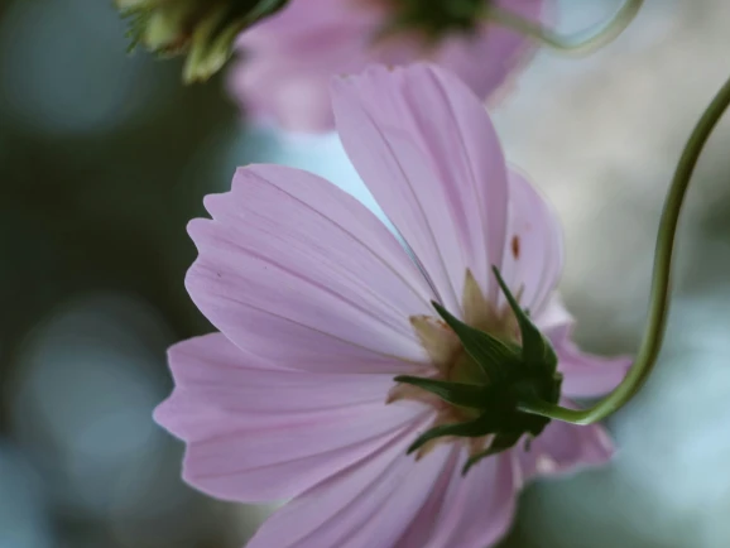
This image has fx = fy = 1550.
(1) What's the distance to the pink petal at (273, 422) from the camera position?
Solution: The camera is 175 mm from the pink petal at (273, 422).
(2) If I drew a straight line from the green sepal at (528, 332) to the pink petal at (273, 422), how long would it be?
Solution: Close to 31 mm.
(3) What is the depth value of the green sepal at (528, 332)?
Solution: 181 mm or so.
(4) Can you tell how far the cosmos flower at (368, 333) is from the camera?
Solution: Somewhere near 178 mm.
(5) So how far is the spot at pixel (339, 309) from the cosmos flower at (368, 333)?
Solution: Just about 6 mm.
